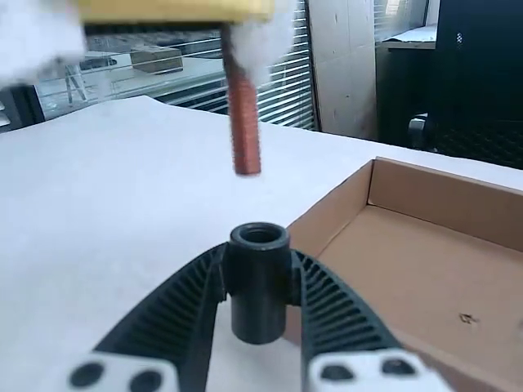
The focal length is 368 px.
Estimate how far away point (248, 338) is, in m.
0.127
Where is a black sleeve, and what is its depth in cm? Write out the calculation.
Pixel: (259, 286)
Edge pixels: (258, 222), (263, 342)
Size in the image = sqrt((263 - 258)**2 + (342 - 222)**2) = 120 px
Actual size ~ 4.1 cm
Depth = focal length * actual size / size in the image = 368 * 4.1 / 120 = 12.6 cm
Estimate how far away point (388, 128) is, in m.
1.359
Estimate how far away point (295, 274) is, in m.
0.121
